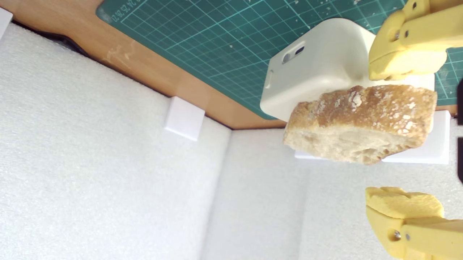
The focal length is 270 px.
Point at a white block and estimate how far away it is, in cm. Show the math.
Pixel: (185, 115)
Edge pixels: (168, 111), (201, 125)
Size in the image = sqrt((201 - 168)^2 + (125 - 111)^2) = 36 px
Actual size: about 7.8 cm
Distance from the camera = focal length * actual size / size in the image = 270 * 7.8 / 36 = 58.5 cm
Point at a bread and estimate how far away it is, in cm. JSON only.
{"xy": [362, 124], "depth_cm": 19.1}
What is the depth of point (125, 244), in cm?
47.3
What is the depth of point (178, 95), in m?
0.513
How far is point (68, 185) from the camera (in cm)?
41.8
